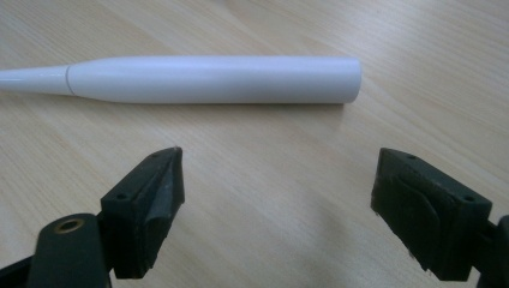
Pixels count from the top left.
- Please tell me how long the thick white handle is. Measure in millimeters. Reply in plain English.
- Somewhere around 151mm.
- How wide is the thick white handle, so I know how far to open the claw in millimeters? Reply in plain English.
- Around 24mm across.
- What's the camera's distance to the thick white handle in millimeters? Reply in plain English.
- The thick white handle sits about 133mm away.
